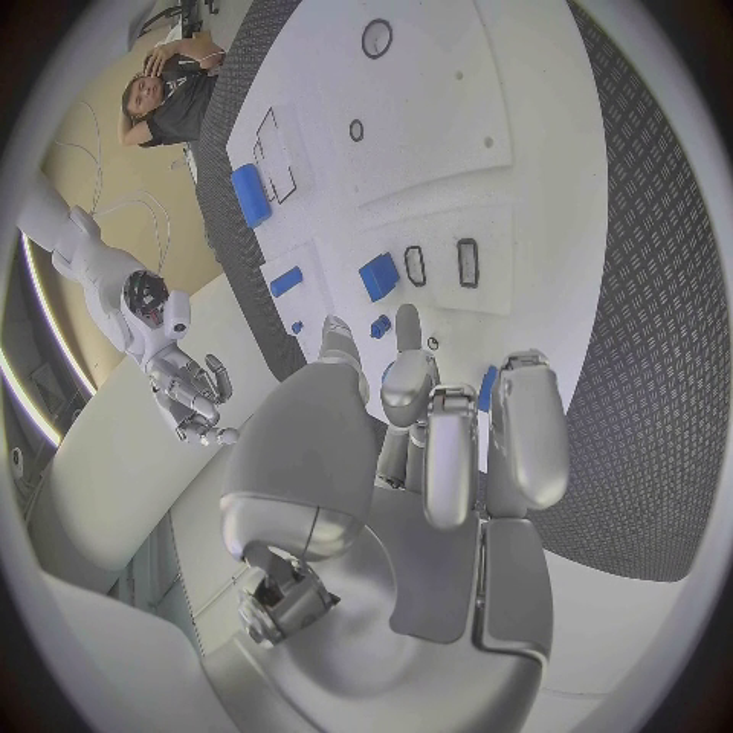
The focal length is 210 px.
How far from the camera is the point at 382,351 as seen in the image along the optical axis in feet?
0.71

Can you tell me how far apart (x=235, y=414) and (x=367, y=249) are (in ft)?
5.73

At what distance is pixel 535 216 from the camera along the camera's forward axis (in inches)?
2.83

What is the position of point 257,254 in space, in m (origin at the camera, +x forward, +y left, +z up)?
(0.303, 0.193, 0.159)

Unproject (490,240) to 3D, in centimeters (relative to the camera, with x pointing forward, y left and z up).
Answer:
(9.0, -6.4, 5.5)

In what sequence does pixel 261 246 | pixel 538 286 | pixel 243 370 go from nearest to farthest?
pixel 538 286 < pixel 261 246 < pixel 243 370

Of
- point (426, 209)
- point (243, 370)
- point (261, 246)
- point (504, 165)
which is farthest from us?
point (243, 370)

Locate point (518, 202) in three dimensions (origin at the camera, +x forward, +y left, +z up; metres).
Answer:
(0.074, -0.074, 0.067)

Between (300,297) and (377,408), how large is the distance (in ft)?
0.54

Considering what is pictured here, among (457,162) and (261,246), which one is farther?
(261,246)

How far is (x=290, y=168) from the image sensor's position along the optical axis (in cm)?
13.4

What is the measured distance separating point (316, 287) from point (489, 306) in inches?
6.73

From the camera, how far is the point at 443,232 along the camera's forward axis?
0.10m

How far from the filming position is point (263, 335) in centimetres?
50.2

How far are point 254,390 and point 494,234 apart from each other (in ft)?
6.05

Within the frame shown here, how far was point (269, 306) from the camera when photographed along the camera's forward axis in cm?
37.5

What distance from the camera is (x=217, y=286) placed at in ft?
4.02

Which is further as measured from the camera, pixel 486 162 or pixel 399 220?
pixel 399 220

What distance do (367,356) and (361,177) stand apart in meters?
0.15

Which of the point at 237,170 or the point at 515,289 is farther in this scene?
the point at 237,170

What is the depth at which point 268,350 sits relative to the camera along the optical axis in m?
0.55

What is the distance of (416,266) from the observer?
0.13m

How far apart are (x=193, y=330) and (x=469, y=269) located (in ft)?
5.39
